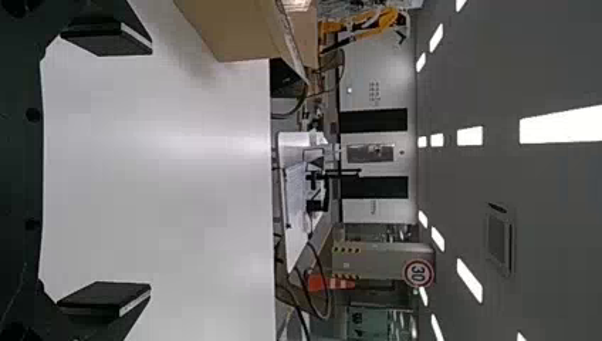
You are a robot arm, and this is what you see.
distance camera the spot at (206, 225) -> 46.8 cm
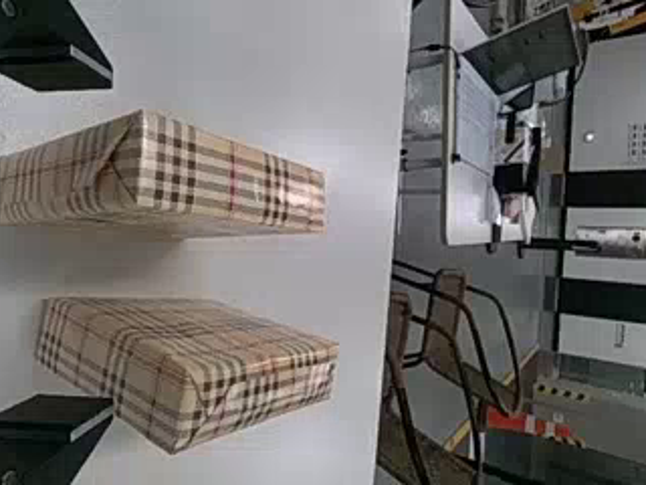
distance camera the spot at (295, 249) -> 37.3 cm
